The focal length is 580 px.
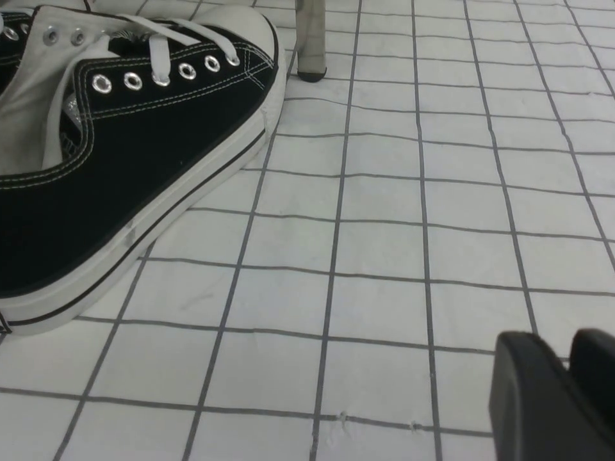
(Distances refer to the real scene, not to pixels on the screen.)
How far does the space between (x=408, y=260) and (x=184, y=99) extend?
0.493ft

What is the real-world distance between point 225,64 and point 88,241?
142 mm

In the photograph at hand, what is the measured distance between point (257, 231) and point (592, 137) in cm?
23.5

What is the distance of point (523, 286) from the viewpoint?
287mm

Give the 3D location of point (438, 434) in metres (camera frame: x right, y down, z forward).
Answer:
(0.052, 0.082, 0.231)

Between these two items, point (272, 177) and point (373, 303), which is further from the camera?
point (272, 177)

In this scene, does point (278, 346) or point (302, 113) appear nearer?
point (278, 346)

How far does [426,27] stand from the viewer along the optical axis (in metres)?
0.504

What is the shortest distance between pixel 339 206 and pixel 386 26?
0.243 m

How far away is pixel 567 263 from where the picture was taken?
0.983ft

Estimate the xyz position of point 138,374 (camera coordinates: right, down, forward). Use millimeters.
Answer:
(-72, 62, 250)

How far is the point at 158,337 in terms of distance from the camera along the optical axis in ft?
0.866

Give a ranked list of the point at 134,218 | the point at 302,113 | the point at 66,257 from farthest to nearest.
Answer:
the point at 302,113 > the point at 134,218 > the point at 66,257

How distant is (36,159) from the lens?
0.292m

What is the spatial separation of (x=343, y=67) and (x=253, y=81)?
4.51 inches

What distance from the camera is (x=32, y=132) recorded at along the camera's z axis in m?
0.292

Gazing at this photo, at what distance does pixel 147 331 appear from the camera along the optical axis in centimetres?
26.7

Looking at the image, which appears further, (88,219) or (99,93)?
(99,93)

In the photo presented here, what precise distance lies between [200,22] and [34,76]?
0.127 m

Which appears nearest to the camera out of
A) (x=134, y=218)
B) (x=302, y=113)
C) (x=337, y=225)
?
(x=134, y=218)

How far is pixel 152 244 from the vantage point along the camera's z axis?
308mm

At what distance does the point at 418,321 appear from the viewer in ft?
0.891

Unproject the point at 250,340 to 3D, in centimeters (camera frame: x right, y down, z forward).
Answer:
(-2.6, 5.0, 26.3)
